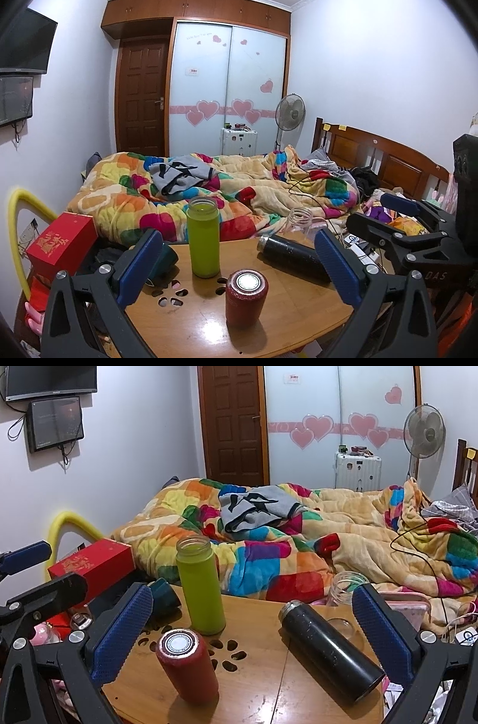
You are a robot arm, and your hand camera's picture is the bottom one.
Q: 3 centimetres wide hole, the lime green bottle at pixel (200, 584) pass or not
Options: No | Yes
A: No
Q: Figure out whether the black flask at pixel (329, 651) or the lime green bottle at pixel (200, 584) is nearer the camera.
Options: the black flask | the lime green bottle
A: the black flask
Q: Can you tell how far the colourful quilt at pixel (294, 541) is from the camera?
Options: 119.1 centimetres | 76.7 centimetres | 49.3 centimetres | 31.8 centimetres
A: 76.7 centimetres
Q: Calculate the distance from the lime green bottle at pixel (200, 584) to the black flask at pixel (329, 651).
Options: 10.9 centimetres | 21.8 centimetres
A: 21.8 centimetres
